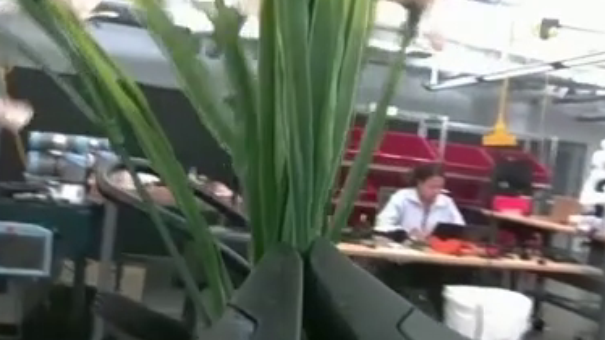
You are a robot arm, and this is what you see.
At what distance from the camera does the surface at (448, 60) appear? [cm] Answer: approx. 493 cm
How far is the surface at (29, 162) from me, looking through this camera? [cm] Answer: approx. 236 cm
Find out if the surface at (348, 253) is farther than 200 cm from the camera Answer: yes
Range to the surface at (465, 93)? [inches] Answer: approx. 195 in
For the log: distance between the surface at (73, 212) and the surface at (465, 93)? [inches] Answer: approx. 149 in
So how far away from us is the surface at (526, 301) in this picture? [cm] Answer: approx. 280 cm
